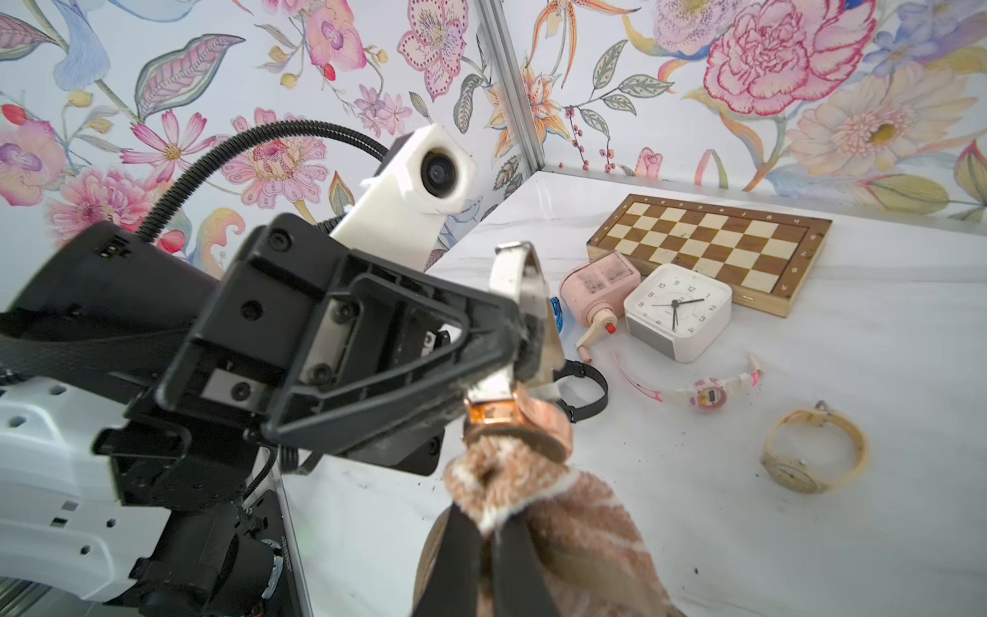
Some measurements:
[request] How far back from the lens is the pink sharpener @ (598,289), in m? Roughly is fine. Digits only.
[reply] 0.42
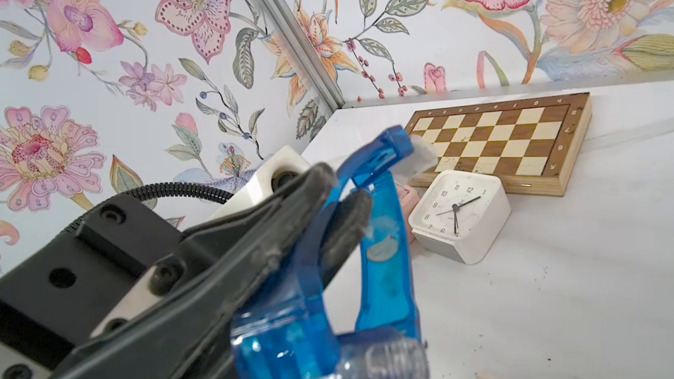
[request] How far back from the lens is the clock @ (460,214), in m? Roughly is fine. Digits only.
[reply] 0.39
